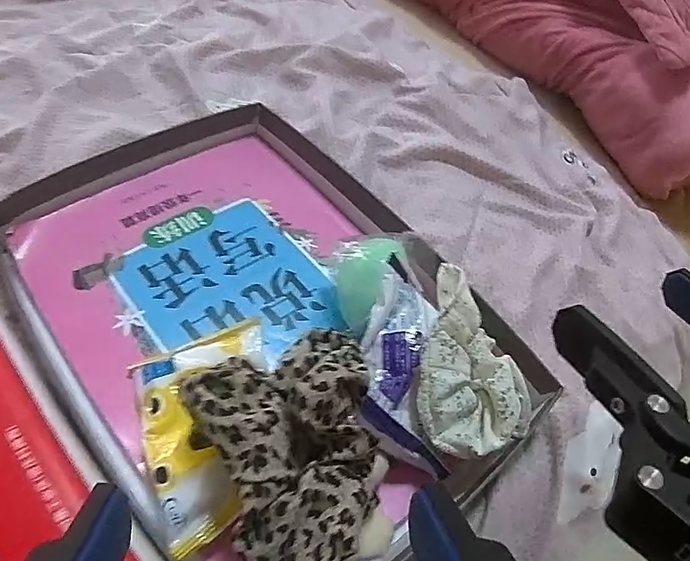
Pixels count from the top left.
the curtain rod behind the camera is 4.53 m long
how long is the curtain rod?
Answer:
4.53 m
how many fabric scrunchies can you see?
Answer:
two scrunchies
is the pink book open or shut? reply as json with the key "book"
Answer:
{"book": "shut"}
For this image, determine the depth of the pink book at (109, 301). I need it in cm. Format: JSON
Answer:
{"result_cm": 28.6}
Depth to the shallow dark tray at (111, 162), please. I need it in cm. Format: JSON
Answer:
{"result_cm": 33.2}
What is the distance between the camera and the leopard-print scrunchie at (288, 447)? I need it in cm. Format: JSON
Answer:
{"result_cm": 19.2}
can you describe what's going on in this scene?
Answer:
a shallow dark-edged tray sits on a wrinkled pale pink cloth, holding a pink book with chinese writing, some hair scrunchies, a yellow packet and a few other small things. there's something red along the left side and a puffy pink fabric at the top right. black gripper parts poke in at the edges.
